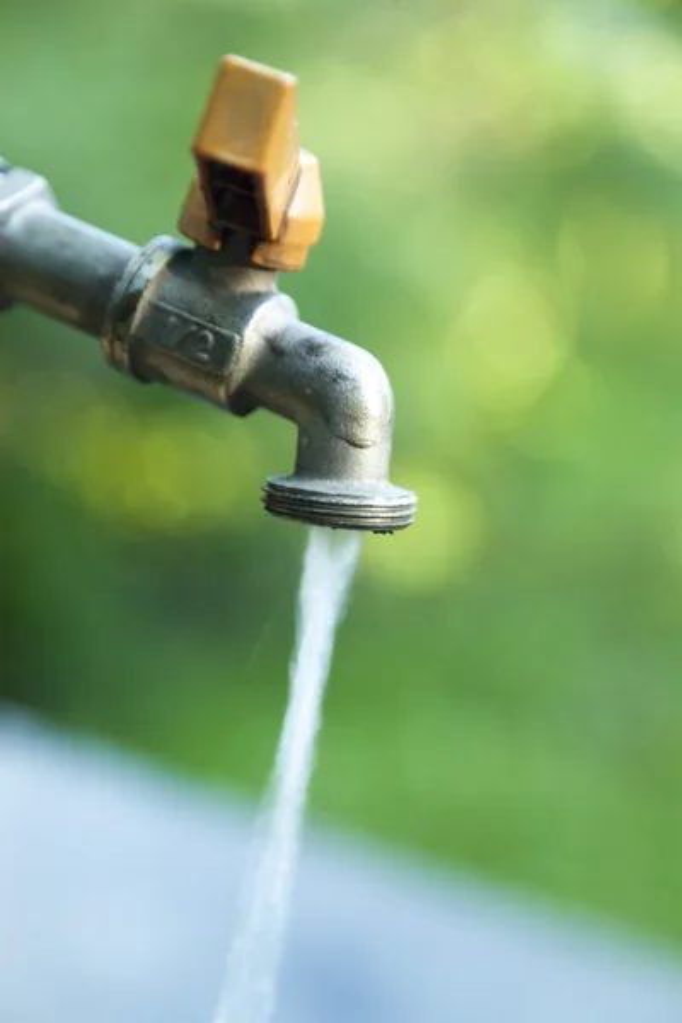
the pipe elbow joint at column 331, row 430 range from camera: 33 centimeters
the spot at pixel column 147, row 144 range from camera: 46 centimeters
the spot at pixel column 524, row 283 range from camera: 45 centimeters
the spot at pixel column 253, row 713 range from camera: 45 centimeters
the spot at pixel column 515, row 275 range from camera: 45 centimeters
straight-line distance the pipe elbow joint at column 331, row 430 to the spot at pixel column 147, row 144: 15 centimeters
